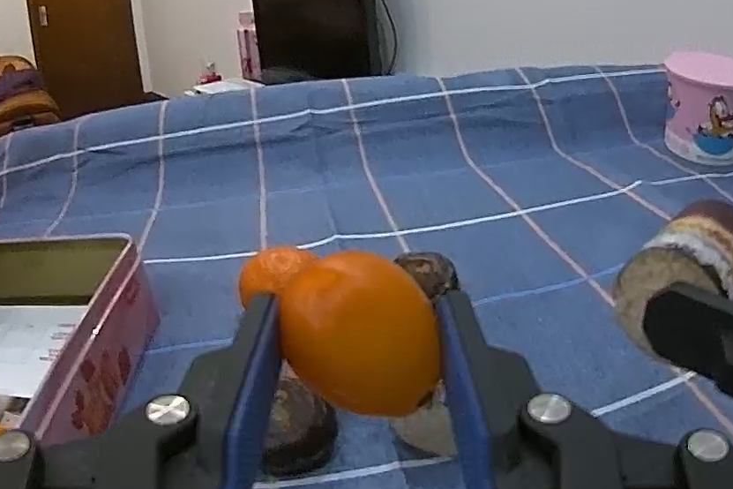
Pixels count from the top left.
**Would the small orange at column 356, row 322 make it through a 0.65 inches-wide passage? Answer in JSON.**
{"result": false}

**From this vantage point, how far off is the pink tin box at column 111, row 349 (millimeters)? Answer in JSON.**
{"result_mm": 215}

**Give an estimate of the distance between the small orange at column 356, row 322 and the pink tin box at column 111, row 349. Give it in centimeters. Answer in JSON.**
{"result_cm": 16.4}

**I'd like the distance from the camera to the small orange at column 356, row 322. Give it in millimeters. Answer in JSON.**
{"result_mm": 106}

